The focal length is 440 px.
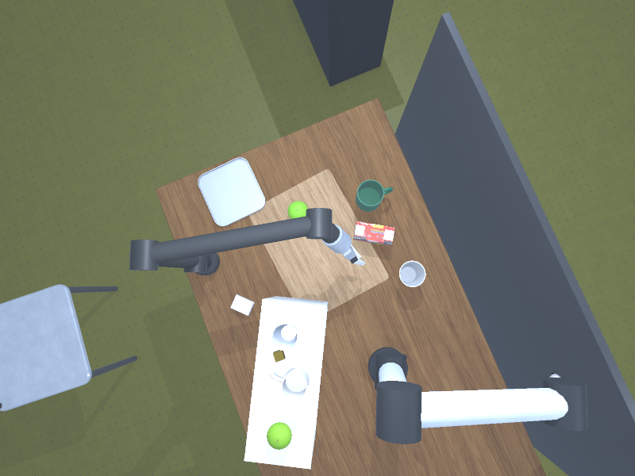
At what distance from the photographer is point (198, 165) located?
93.90 inches

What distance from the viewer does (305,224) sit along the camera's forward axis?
114.7 centimetres

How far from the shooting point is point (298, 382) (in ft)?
3.82

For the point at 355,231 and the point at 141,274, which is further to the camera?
the point at 141,274

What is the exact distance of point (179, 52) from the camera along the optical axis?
96.71 inches

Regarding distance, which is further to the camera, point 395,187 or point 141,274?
point 141,274

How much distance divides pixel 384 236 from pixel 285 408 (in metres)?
0.60

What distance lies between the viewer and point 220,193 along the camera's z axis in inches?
59.49

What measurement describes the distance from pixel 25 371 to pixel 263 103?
1695mm

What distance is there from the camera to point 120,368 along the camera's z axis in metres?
2.29

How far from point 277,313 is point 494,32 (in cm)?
208.2

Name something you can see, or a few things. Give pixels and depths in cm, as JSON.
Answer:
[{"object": "box", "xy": [374, 233], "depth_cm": 141.5}, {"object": "mug", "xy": [293, 383], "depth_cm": 116.5}, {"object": "cup", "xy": [412, 274], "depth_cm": 145.6}]

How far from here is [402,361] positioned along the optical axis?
131.0 cm

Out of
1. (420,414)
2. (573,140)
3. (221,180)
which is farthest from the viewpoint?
(573,140)

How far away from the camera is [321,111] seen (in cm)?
238.7

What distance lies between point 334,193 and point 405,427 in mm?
823

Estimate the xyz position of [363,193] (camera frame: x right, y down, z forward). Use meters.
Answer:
(0.155, -0.152, 1.490)

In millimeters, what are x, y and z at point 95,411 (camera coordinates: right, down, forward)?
(-1147, 896, 2273)
